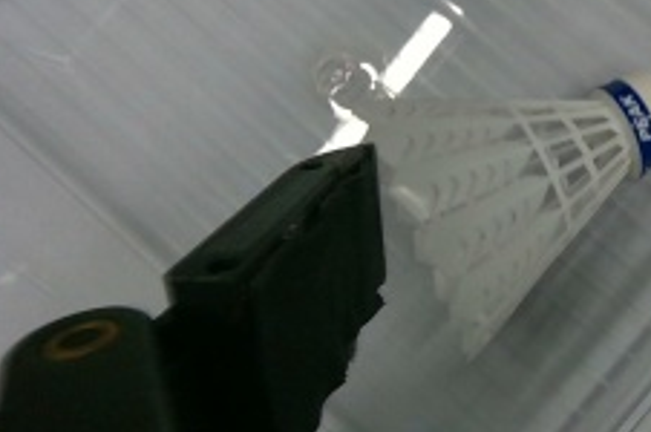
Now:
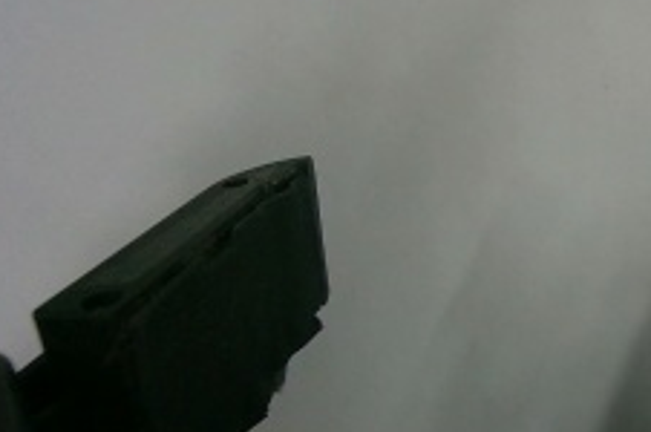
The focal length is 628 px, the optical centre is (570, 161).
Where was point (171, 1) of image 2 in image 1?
out of view
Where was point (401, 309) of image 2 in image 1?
out of view
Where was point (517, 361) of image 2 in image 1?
out of view
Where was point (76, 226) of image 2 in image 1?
out of view
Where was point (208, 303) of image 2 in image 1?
on the gripper
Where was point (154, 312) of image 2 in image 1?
on the gripper
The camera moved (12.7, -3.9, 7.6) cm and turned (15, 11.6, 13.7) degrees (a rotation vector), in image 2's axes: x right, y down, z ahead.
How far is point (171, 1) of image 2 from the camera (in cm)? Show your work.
Match in image 1: out of view, so can't triangulate
Depth ~ 14.9 cm
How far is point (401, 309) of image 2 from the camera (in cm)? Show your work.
Match in image 1: out of view, so can't triangulate
Depth ~ 13.4 cm
